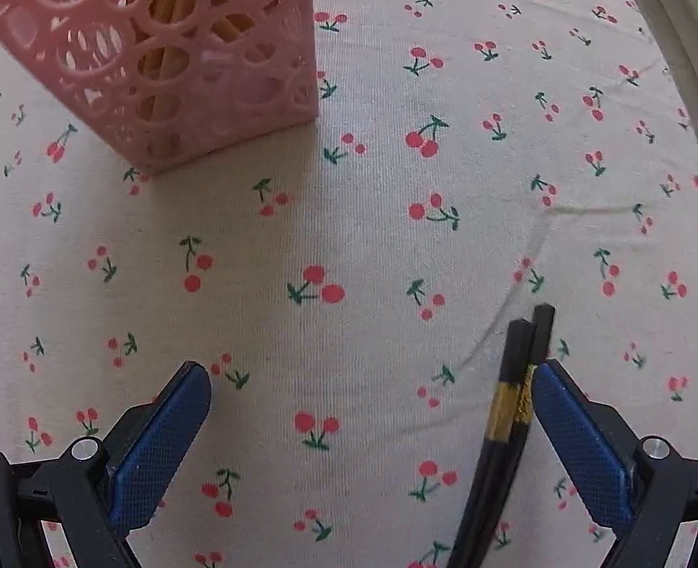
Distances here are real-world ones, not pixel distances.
est. distance the spot at (247, 537) to the spot at (601, 231):
17.1 centimeters
camera range to the spot at (614, 159):
13.5 centimeters
the spot at (247, 537) distance to camera:
11.3 centimeters
